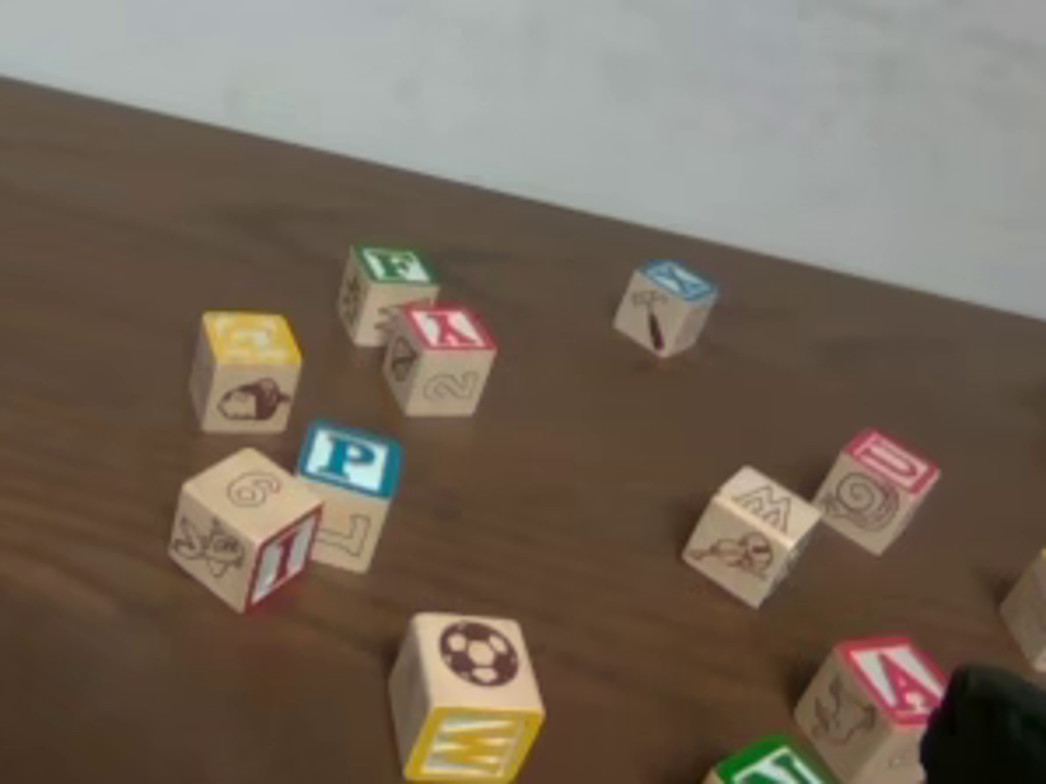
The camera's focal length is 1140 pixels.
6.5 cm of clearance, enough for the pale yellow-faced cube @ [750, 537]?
Yes
